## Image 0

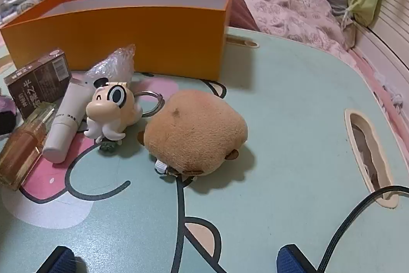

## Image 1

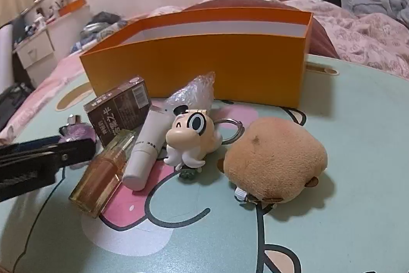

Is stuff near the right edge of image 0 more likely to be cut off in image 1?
yes

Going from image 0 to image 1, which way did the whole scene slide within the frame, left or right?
right

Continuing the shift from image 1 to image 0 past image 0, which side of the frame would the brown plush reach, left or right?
left

